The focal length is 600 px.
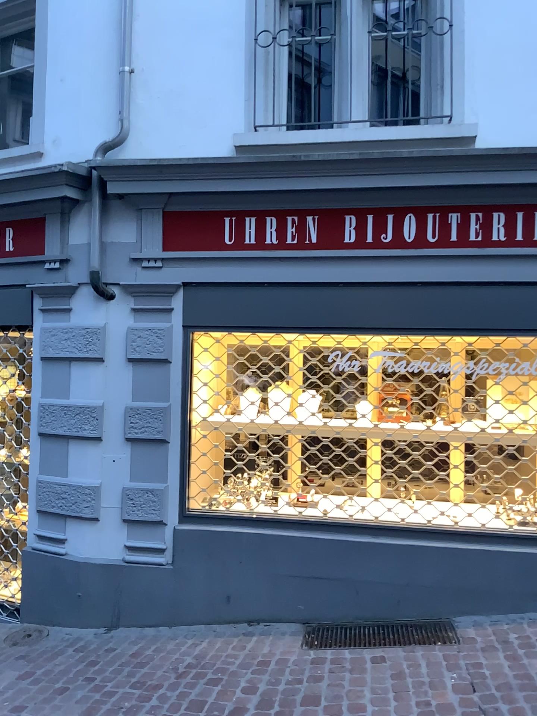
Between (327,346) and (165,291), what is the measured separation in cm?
116

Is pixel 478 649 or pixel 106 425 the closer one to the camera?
pixel 478 649

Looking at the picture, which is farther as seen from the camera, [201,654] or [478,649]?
[201,654]

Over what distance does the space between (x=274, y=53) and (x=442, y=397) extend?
2.58m

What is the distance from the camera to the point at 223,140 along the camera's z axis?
158 inches

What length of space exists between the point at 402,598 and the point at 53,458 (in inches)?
100

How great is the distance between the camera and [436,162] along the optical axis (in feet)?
11.8

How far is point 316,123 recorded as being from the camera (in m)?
4.05

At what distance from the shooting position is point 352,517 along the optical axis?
394cm

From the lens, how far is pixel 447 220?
12.4 feet

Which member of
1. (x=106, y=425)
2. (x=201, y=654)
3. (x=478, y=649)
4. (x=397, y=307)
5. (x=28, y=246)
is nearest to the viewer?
(x=478, y=649)

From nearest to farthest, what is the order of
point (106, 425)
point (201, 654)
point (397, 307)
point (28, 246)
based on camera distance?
point (201, 654), point (397, 307), point (106, 425), point (28, 246)

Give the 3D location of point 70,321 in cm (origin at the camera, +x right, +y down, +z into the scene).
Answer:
(-139, -20, 421)

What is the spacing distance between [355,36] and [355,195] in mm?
1044

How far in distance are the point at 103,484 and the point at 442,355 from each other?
2450 mm

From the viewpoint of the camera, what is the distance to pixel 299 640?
356 cm

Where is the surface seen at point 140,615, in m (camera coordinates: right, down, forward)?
(-0.85, 1.77, 3.99)

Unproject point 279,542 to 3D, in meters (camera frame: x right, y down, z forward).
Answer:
(0.08, 1.25, 3.88)

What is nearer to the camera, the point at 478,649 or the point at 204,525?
the point at 478,649

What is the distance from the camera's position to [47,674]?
3.34 m

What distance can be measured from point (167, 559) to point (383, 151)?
2.98 metres

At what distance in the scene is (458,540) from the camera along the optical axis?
12.3 ft

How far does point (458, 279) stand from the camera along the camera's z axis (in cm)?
378
